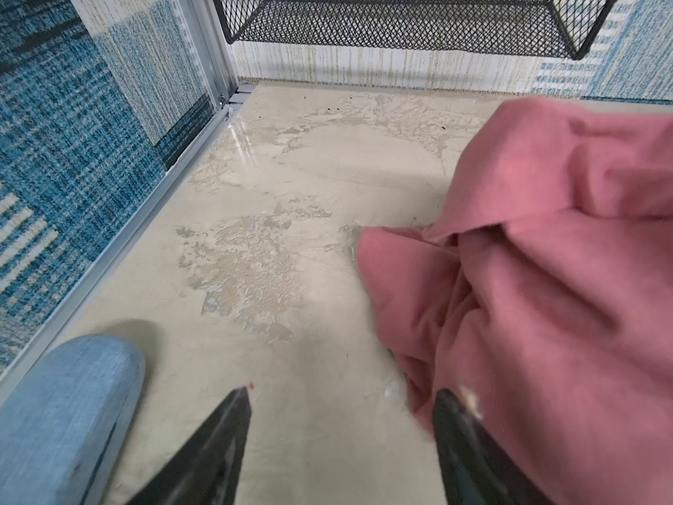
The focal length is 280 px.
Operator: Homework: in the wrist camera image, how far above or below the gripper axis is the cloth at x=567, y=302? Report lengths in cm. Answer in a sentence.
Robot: The up/down offset of the cloth at x=567, y=302 from the tool axis, in the tool frame, is 3.1 centimetres up.
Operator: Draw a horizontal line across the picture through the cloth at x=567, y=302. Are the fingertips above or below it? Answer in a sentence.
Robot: In the picture, the fingertips are below the cloth at x=567, y=302.
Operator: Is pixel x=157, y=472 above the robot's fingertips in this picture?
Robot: No.
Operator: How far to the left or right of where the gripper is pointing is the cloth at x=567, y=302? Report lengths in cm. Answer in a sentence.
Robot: The TCP must translate sideways to align with the cloth at x=567, y=302, by 7.4 centimetres to the right.
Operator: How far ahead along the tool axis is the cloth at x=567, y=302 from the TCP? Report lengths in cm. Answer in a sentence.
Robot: The axial distance from the jaws to the cloth at x=567, y=302 is 1.1 centimetres.
